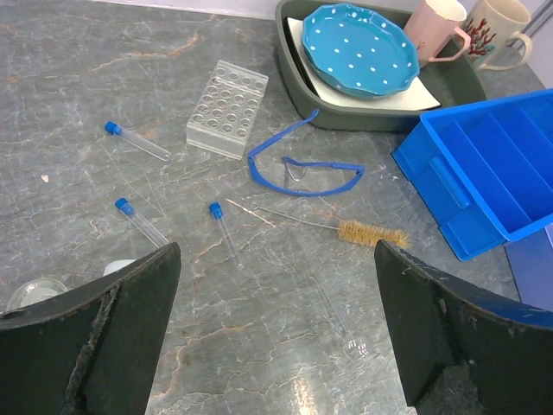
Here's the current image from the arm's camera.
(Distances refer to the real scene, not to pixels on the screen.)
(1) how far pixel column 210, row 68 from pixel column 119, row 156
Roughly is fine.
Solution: 20 cm
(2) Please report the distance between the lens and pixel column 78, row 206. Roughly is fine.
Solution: 37 cm
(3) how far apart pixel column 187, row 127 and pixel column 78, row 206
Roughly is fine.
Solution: 15 cm
